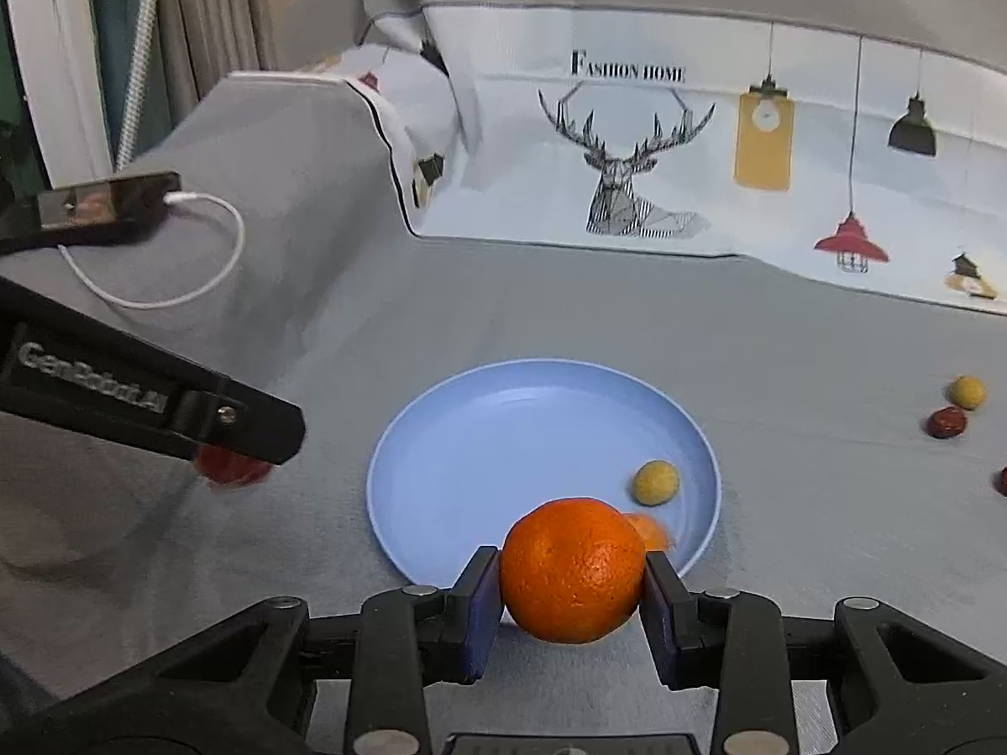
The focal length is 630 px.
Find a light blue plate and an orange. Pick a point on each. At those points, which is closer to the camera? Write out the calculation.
Light blue plate: at (501, 439), depth ≈ 39.5 cm
Orange: at (571, 564), depth ≈ 12.6 cm
Depths: 12.6 < 39.5
Answer: orange
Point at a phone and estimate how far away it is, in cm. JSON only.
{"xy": [105, 212], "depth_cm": 30.8}
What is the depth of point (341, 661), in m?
0.087
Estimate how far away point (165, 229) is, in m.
0.331
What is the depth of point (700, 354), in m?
0.470
